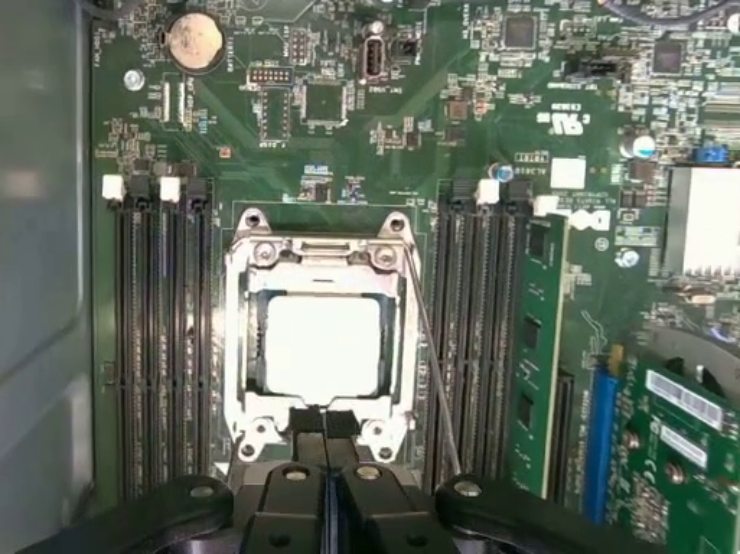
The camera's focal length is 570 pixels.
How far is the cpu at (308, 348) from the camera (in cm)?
22.2
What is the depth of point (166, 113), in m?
0.22
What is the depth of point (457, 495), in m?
0.11
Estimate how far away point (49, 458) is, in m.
0.20
